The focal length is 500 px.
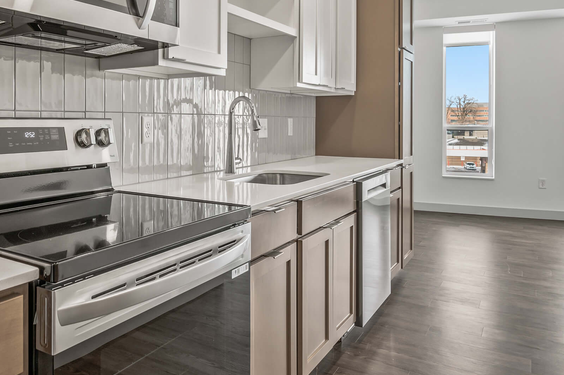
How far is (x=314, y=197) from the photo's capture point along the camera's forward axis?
2.17 meters

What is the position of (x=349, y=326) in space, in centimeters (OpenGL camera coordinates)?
(31, -68, -274)

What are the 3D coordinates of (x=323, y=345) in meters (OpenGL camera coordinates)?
(0.16, -0.68, -2.37)

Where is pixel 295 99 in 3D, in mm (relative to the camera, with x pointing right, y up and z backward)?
(81, 629, -3599)

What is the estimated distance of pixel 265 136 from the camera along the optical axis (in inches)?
124

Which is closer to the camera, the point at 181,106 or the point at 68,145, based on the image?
the point at 68,145

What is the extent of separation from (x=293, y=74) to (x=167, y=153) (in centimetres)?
102

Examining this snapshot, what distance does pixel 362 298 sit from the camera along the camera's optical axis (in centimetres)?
285

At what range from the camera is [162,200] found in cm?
162

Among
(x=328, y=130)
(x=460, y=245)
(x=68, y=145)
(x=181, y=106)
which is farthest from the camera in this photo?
(x=460, y=245)

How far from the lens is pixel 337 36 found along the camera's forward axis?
350cm

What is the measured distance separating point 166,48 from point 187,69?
0.19 meters

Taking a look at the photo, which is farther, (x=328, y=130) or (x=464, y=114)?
(x=464, y=114)

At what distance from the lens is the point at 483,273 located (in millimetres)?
4275

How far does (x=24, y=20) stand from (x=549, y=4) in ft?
20.8

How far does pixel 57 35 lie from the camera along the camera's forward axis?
1333mm

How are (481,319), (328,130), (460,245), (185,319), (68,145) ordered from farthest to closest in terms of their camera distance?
(460,245)
(328,130)
(481,319)
(68,145)
(185,319)

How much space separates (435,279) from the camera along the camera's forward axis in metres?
4.04

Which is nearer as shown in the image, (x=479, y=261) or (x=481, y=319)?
(x=481, y=319)

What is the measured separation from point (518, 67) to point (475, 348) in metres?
4.78

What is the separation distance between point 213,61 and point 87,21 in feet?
2.53

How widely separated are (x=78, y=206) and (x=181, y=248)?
43cm

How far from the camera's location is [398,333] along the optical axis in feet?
9.82
